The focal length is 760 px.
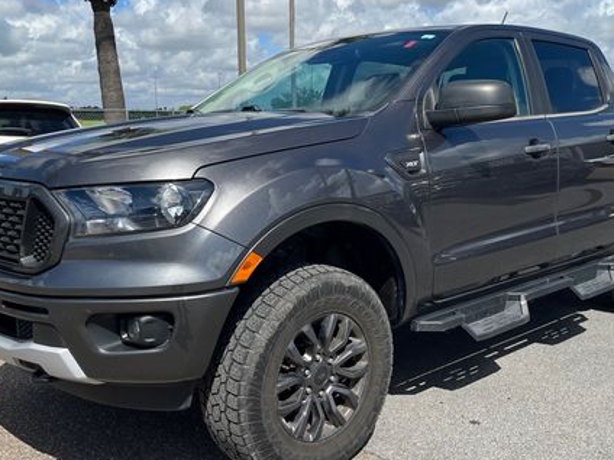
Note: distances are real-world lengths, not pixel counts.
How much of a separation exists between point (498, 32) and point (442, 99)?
39.7 inches

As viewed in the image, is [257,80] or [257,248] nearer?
[257,248]

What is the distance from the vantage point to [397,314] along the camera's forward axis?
342cm

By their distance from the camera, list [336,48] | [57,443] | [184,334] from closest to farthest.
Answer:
[184,334]
[57,443]
[336,48]

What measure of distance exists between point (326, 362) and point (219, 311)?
0.55m

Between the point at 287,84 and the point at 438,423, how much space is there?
190 centimetres

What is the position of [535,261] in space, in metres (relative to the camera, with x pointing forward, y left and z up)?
(4.08, -1.23, -0.17)

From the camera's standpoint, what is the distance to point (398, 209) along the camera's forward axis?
3.21m

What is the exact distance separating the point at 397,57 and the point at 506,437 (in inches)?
73.9

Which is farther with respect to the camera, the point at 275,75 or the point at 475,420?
the point at 275,75

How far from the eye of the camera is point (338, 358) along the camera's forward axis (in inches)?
119

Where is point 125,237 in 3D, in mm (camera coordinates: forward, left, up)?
(2617, 620, -27)

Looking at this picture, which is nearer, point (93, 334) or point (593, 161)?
point (93, 334)

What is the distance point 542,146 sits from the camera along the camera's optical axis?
400 centimetres

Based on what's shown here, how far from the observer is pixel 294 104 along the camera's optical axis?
151 inches

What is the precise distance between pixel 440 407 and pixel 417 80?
1.58 meters

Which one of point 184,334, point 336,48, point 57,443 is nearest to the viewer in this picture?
point 184,334

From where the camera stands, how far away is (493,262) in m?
3.76

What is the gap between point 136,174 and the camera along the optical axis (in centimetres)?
266

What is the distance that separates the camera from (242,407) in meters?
2.71

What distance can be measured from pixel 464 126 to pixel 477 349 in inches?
62.9

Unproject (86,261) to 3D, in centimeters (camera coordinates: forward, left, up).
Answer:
(263, 76, -11)

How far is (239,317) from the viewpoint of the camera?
110 inches
